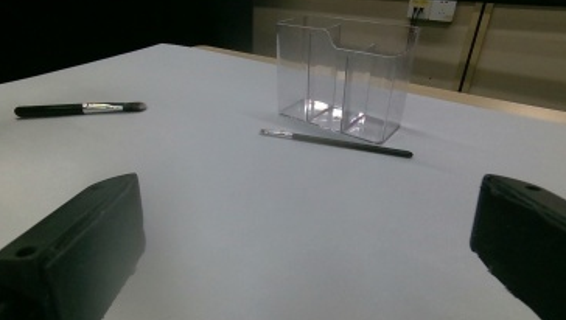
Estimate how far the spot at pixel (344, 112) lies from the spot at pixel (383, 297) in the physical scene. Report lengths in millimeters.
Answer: Straight line: 191 mm.
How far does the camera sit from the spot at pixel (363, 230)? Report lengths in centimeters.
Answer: Looks like 23 cm.
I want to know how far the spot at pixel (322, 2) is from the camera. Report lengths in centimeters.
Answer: Depth: 156 cm.
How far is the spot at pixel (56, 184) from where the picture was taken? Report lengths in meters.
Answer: Maybe 0.28 m.
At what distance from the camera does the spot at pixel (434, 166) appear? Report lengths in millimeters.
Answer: Approximately 296 mm.
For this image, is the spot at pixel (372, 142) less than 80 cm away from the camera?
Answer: yep
